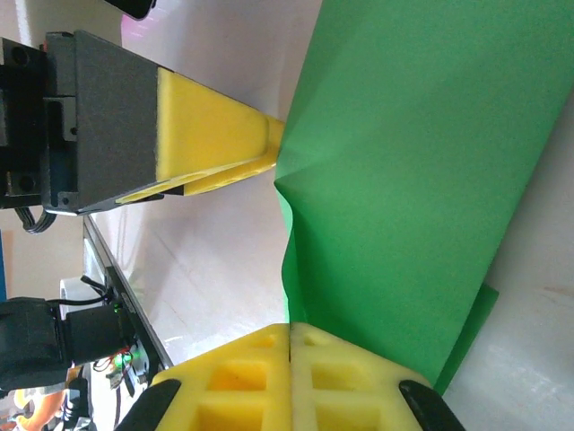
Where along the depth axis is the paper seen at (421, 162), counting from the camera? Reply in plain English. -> Somewhere near 11.5 centimetres.
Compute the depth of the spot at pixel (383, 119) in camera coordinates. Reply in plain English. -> It's 12.5 centimetres away.
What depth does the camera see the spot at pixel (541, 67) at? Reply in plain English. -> That's 8.9 centimetres.
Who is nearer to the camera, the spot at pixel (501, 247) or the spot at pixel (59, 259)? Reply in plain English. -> Closer: the spot at pixel (501, 247)
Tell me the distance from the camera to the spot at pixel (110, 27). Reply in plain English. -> Close to 15.6 centimetres.
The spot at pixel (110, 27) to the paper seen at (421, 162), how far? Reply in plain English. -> approx 14.6 centimetres
